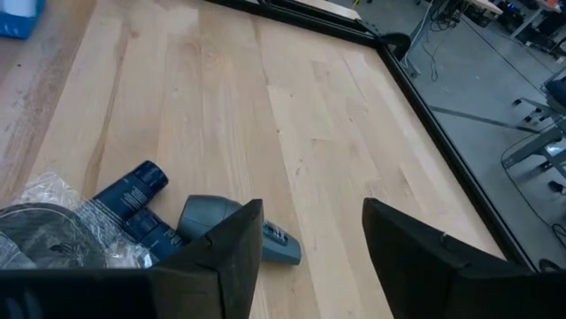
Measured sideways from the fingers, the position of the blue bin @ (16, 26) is 0.291 m left.
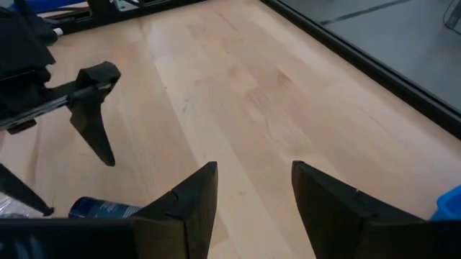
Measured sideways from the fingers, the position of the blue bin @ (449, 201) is 0.158 m right.
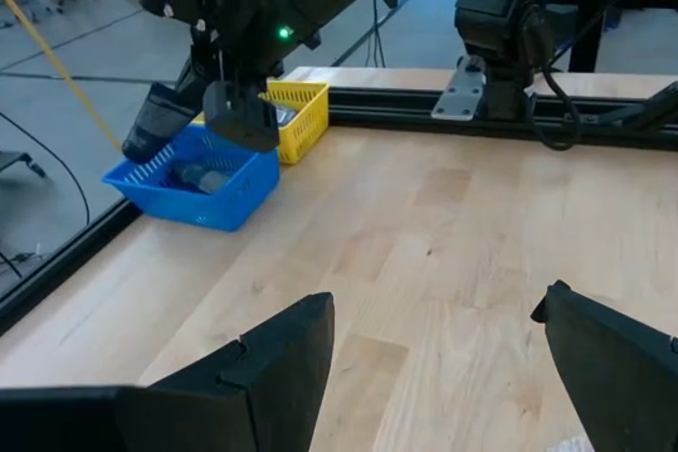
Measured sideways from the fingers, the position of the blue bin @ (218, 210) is 0.182 m left.
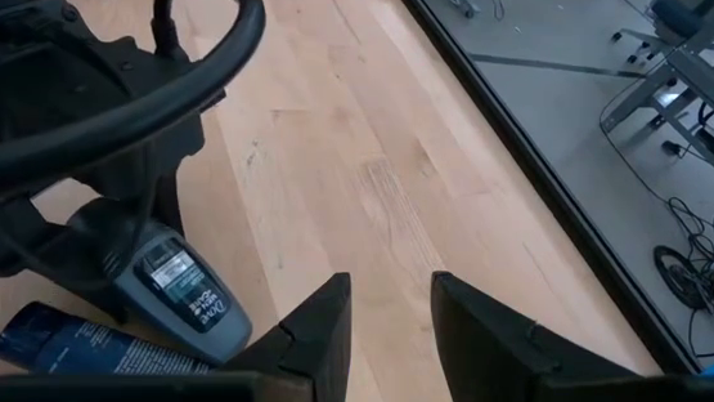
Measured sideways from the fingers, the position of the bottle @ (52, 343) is 0.149 m left.
